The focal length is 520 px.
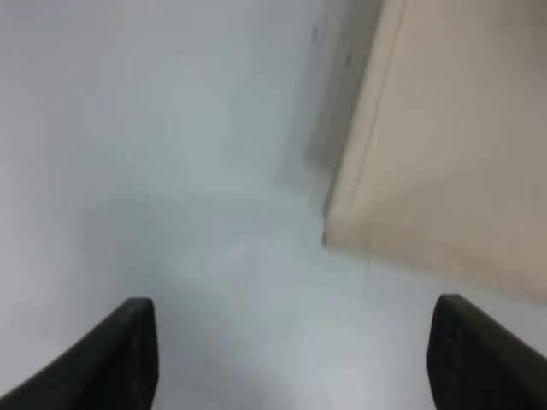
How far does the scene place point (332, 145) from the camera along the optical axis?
307mm

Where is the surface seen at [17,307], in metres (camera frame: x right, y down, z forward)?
(-0.175, 0.073, 0.360)

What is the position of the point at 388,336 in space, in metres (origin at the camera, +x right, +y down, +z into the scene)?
(0.076, 0.089, 0.344)

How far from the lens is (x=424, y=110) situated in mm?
287

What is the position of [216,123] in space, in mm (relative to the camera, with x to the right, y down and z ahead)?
(-33, -47, 308)

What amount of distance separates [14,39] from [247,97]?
0.14 metres

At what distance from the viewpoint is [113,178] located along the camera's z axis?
324 millimetres

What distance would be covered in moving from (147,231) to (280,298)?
0.10m

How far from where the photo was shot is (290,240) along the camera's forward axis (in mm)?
328

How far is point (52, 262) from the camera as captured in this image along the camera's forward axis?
0.35m

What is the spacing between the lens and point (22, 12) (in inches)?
11.69

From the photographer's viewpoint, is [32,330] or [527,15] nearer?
[527,15]

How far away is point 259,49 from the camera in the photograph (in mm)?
293

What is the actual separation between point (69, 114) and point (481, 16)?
23.7 centimetres

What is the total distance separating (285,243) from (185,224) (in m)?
0.07

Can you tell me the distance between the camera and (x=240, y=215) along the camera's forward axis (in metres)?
0.33

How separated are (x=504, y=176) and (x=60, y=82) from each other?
0.850 ft

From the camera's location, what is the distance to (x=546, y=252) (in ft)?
0.98

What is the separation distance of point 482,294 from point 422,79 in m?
0.14
